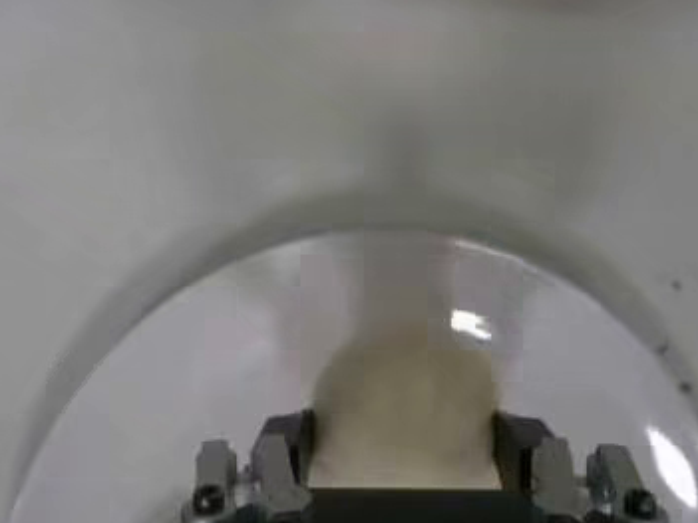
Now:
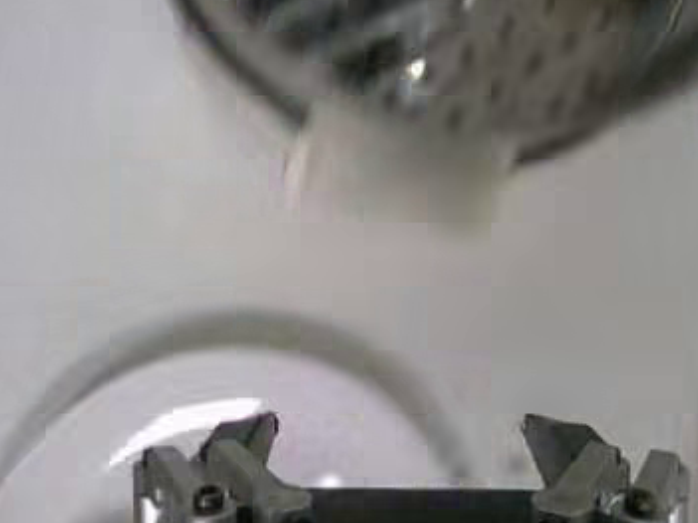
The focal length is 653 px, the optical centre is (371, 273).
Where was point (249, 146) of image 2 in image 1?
[311, 12]
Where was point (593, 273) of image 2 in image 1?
out of view
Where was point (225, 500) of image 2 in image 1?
on the gripper
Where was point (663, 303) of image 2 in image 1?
out of view
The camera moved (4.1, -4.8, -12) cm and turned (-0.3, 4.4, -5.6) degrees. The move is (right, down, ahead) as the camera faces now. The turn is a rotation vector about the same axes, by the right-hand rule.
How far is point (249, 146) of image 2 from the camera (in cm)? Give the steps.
Match in image 1: (311, 12)
Lens distortion: small
Without the rotation = (311, 12) rotated by (0.3, -4.4, 5.6) degrees = (286, -1)
Shift in y = -1 - 146 = -147 px
Pixels from centre = -1 - 273 = -274 px
Depth = (focal length · move down - pixels from centre · move ahead) / shift = (653 · (-4.8) - (-274) · (-12)) / (-147) = (-3134.4 - 3288) / (-147) = -6422.4 / (-147) = 43.7 cm
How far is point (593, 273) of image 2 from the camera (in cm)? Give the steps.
Match in image 1: out of view, so can't triangulate
Estimated depth ≈ 48.2 cm
